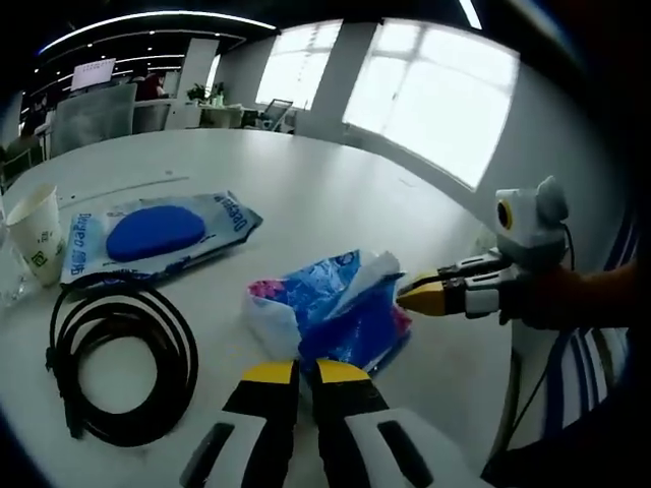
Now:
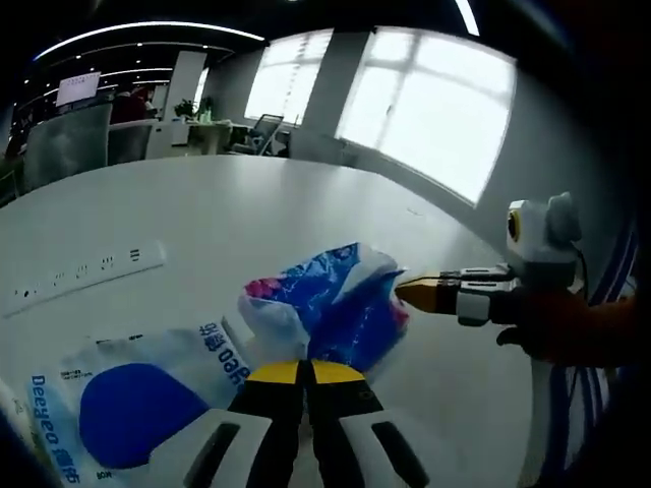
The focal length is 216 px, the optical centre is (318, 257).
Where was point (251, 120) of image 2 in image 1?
[262, 105]
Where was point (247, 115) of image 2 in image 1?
[258, 100]
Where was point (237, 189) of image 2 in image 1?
[248, 146]
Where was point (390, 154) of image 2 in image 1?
[393, 140]
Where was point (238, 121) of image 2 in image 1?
[249, 105]
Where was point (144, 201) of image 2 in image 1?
[174, 151]
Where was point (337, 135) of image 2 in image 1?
[344, 120]
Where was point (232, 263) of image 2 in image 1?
[241, 177]
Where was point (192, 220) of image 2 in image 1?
[213, 159]
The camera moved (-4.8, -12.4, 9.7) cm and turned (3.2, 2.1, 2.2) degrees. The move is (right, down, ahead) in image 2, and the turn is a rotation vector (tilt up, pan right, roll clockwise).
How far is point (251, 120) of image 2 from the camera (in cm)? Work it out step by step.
Same point in image 1: (262, 105)
Lens distortion: too large to triangulate
Estimated depth ≈ 321.5 cm
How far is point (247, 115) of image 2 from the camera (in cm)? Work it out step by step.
Same point in image 1: (258, 100)
Lens distortion: too large to triangulate
Estimated depth ≈ 330.7 cm
